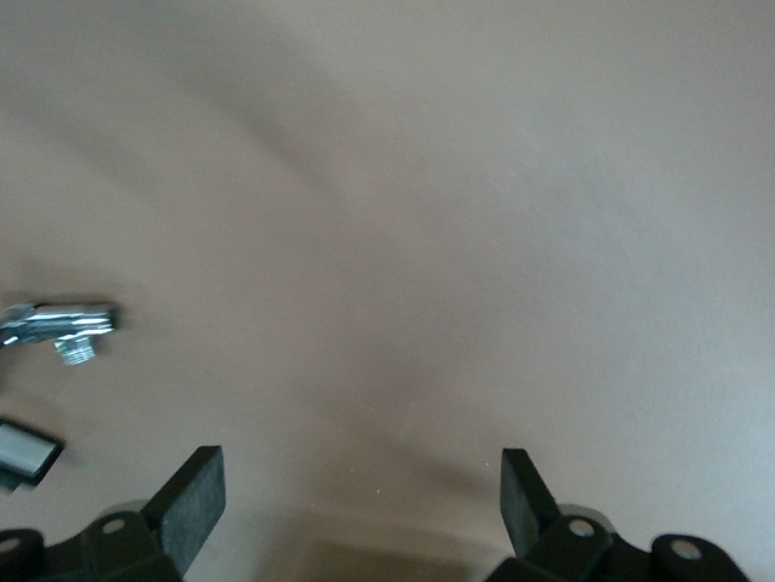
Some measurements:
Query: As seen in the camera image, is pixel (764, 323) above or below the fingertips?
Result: above
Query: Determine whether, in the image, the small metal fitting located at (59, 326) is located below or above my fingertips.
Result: above
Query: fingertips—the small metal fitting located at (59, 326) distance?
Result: 22.8 cm
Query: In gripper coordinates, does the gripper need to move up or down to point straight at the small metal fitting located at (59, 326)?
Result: up
